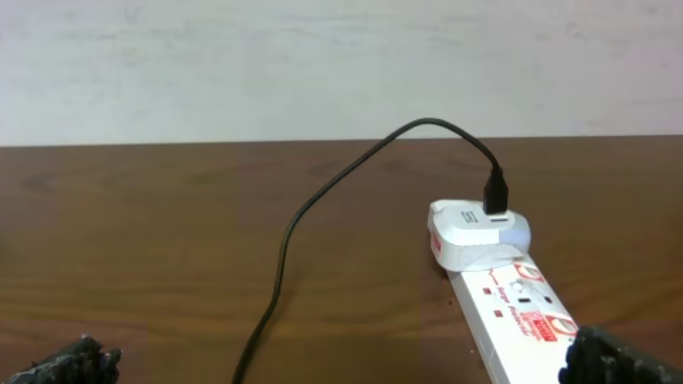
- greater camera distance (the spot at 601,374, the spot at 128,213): the spot at 128,213
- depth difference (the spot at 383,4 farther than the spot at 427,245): 12.8 centimetres
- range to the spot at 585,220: 45.8 centimetres
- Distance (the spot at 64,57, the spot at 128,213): 23.9 centimetres
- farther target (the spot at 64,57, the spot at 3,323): the spot at 64,57
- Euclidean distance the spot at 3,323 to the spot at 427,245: 34.6 centimetres
